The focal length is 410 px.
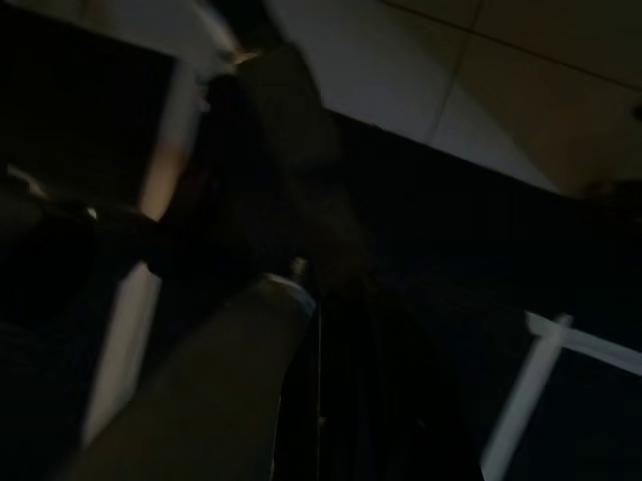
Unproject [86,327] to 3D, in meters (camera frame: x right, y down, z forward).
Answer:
(-0.374, 0.145, 0.645)

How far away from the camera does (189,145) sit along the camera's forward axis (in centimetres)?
64.5

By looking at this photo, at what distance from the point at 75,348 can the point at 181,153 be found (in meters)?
0.354

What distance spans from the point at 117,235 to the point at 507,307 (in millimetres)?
540

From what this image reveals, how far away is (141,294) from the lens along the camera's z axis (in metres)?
0.637

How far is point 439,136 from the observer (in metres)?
0.634

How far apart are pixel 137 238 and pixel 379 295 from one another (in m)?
0.485

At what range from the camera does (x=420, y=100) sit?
634mm

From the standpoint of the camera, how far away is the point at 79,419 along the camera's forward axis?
645mm

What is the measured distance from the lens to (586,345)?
0.592m

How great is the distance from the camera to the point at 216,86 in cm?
63.4

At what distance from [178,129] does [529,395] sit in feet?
2.205

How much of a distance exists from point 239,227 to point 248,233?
0.70 inches

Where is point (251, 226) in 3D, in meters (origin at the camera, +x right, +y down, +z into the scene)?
(-0.109, -0.014, 0.633)

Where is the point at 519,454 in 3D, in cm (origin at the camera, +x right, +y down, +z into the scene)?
(29.3, 32.4, 59.9)

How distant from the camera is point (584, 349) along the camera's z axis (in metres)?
0.592

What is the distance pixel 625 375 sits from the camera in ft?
1.933

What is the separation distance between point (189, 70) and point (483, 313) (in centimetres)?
58.5
